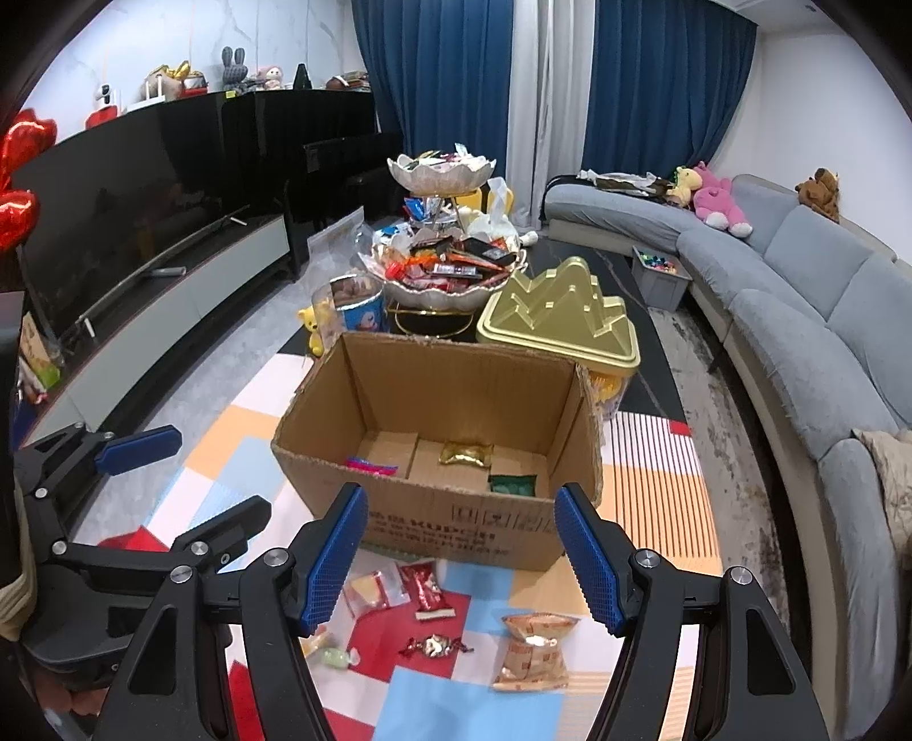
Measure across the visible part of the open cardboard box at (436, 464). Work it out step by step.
True span ≈ 19.9 cm
Edge pixels: (427, 556), (450, 343)
Span in pixels = sqrt((450 - 427)^2 + (556 - 343)^2) = 214 px
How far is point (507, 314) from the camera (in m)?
0.414
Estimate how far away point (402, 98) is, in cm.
188.6
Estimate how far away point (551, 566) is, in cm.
29.1
